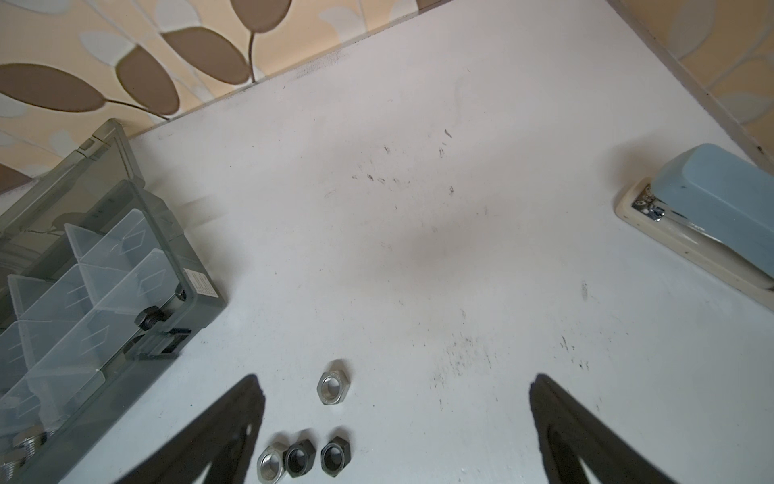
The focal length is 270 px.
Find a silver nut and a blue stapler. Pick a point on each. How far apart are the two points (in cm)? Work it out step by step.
Silver nut: pixel (332, 382), depth ≈ 24.3 cm
Blue stapler: pixel (711, 201), depth ≈ 17.3 cm
Offset in the image plane ≈ 29.6 cm
Depth offset = 24.3 − 17.3 = 7.0 cm
Total distance = √(offset in the image plane² + depth offset²) = √(29.6² + 7.0²) = 30.4 cm
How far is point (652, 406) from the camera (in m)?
0.191
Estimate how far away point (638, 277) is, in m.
0.219
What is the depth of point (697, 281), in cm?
21.0
